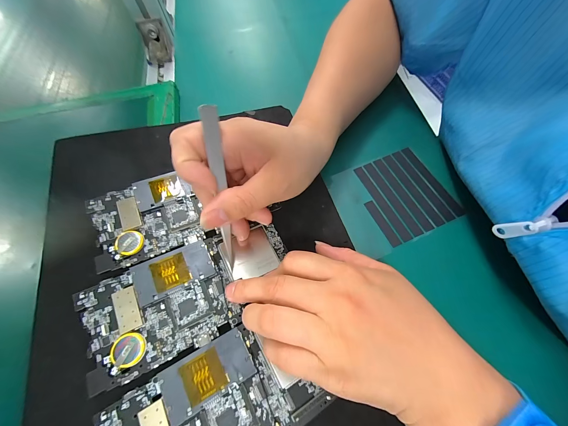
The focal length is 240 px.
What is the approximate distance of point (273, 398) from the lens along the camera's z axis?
0.530 feet

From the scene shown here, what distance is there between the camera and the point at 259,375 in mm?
166

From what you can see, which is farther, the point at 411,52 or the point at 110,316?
the point at 411,52

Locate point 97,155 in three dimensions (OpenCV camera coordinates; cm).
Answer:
(-18.3, -5.7, 23.9)

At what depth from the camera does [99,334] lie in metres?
0.17

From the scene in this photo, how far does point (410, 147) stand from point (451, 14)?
116 mm

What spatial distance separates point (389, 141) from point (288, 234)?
0.537 feet

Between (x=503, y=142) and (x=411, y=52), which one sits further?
(x=411, y=52)

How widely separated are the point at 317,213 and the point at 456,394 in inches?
6.06

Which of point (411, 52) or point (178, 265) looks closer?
point (178, 265)

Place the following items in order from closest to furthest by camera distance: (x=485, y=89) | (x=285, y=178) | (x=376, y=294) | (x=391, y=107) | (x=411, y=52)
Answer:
(x=376, y=294) → (x=285, y=178) → (x=485, y=89) → (x=411, y=52) → (x=391, y=107)

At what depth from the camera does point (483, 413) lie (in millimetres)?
120

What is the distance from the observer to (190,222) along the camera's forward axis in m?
0.21

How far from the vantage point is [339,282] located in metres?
0.15

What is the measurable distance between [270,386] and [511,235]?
19.7cm

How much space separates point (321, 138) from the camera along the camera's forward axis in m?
0.21

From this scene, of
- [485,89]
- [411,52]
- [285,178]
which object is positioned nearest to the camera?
[285,178]

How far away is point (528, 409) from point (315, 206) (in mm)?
178

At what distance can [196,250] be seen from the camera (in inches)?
7.94

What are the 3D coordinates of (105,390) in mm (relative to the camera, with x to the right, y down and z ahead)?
(-113, 113, 155)

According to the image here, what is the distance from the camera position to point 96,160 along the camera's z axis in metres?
0.24

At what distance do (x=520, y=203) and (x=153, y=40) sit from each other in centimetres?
47.5

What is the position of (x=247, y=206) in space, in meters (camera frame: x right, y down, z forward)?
(-0.024, -0.004, 0.161)
